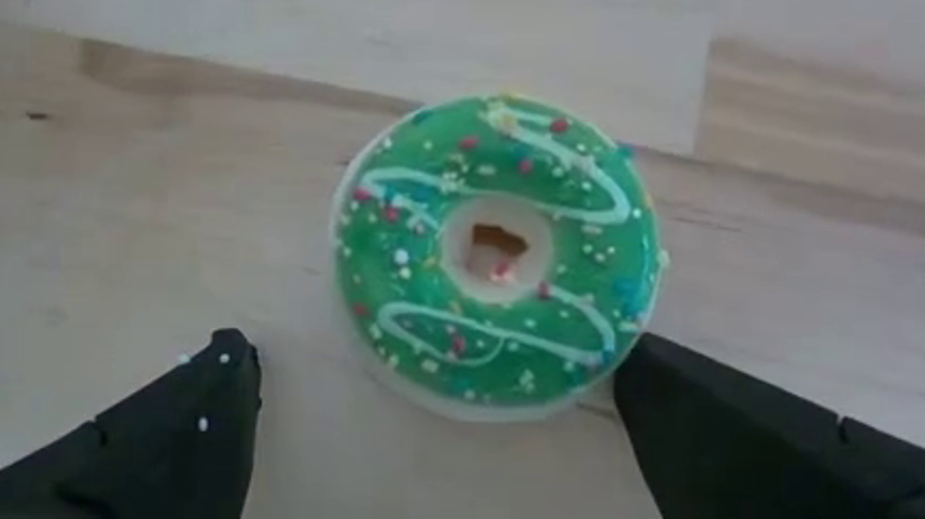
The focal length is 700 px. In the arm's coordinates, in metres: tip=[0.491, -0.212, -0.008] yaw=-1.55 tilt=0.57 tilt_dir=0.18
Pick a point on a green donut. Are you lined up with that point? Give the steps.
Green donut: pixel (494, 344)
Going straight down, the gripper lands at: (442, 357)
Offset right in the image ≈ 0.007 m
Offset up in the image ≈ 0.001 m
Image right, in the arm's axes = (cos(yaw), sin(yaw)) = (cos(-1.55), sin(-1.55)) = (0.021, -1.000)
Image up, in the arm's axes = (-sin(yaw), cos(yaw)) = (1.000, 0.021)
Move = offset right × image right + offset up × image up = 0.007 × (0.021, -1.000) + 0.001 × (1.000, 0.021) = (0.001, -0.007) m
Goal = tip + move = (0.491, -0.212) + (0.001, -0.007) = (0.492, -0.219) m
Distance to move = √(0.001² + (-0.007)²) = 0.007 m
Lined up (within 0.02 m)? 0.007 < 0.02, so yes
